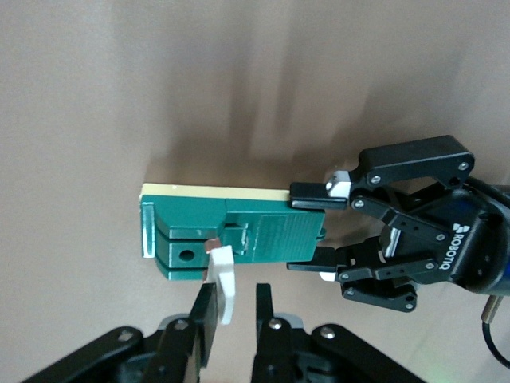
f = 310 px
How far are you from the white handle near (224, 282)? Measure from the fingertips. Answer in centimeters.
2.0
